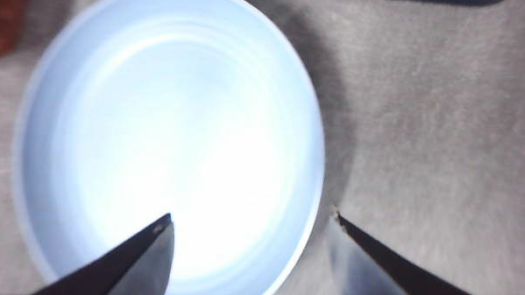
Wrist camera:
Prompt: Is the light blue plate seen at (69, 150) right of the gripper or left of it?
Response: left

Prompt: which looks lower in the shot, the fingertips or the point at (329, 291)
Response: the point at (329, 291)

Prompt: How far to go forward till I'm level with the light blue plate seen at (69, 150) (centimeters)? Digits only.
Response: 14.8

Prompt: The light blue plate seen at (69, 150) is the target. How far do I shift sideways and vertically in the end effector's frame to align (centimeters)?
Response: left by 12.5, then down by 2.8

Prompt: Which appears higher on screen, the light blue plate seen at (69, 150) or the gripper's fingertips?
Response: the light blue plate seen at (69, 150)

